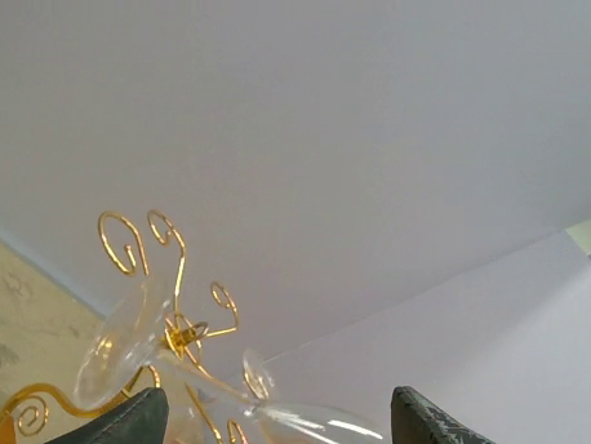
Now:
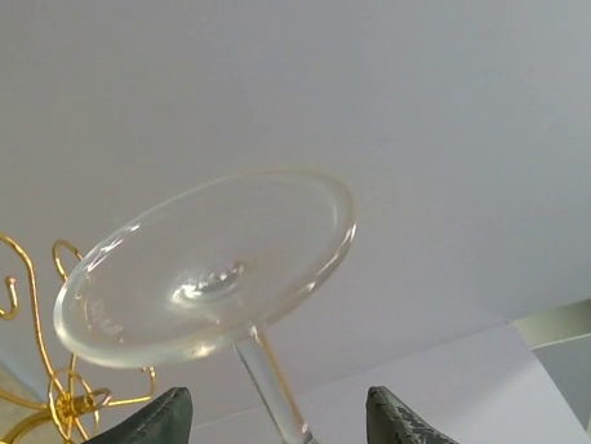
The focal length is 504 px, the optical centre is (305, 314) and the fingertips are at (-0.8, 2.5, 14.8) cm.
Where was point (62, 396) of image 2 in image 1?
[173, 331]
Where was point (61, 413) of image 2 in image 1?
[174, 343]
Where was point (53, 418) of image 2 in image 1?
[170, 347]
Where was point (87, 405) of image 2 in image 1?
[192, 336]
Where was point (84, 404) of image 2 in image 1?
[190, 335]
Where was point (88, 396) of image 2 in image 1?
[191, 329]
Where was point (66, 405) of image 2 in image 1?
[177, 337]
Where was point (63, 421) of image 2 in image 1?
[177, 349]
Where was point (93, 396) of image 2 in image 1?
[195, 329]
